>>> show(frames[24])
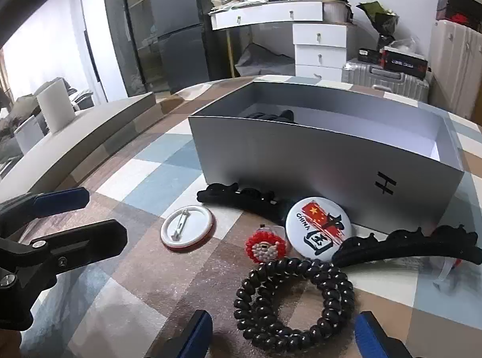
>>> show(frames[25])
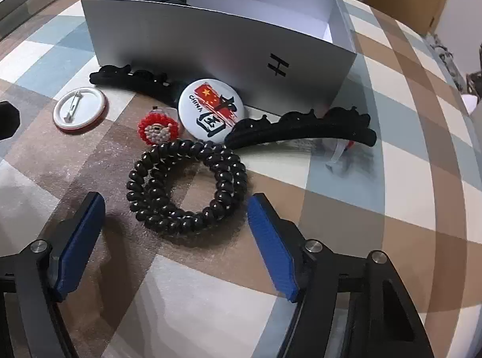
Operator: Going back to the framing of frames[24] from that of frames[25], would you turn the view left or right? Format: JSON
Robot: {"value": "left"}
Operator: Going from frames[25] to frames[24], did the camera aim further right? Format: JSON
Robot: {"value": "no"}
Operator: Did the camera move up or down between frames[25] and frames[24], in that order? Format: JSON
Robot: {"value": "up"}
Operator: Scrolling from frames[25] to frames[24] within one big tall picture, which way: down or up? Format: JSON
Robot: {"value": "up"}
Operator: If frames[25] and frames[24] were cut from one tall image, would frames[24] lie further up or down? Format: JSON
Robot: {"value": "up"}
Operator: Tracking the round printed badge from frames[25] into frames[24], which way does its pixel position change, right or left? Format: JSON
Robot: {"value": "right"}
